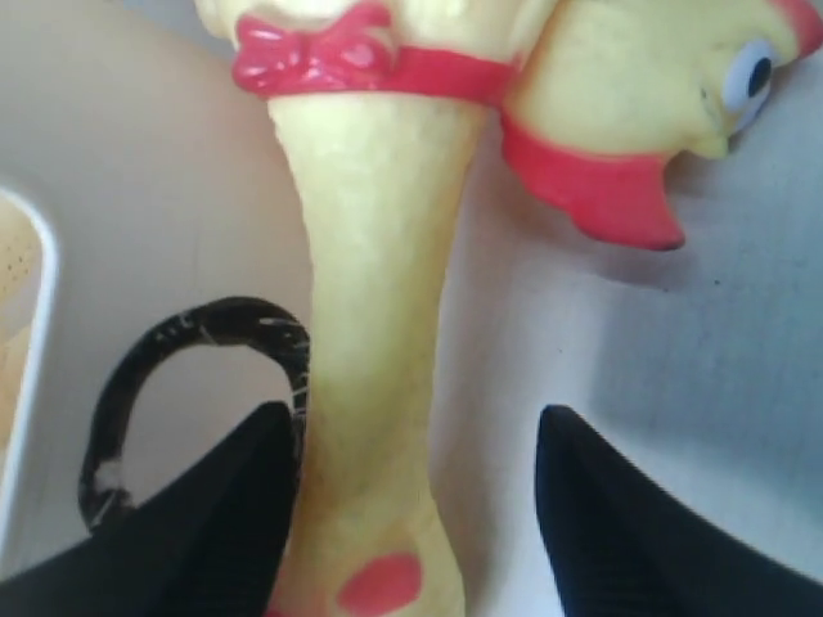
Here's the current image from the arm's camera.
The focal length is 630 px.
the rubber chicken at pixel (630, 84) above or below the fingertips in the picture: Above.
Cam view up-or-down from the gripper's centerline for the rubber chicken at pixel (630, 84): Up.
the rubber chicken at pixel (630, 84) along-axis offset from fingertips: 1.8 centimeters.
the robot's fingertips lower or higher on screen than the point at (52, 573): Higher.
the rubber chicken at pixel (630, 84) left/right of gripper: Right.
